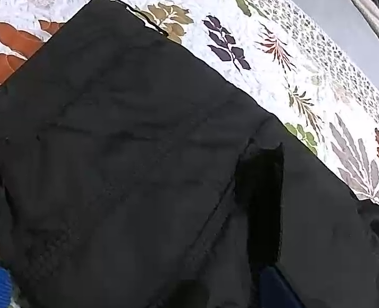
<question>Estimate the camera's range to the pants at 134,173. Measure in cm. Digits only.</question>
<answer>14.2</answer>
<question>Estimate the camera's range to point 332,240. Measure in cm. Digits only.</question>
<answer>20.5</answer>
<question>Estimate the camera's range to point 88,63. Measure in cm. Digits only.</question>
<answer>15.8</answer>
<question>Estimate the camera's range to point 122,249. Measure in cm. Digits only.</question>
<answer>12.5</answer>
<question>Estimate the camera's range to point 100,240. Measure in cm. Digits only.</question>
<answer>12.1</answer>
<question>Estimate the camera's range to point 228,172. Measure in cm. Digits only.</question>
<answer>17.2</answer>
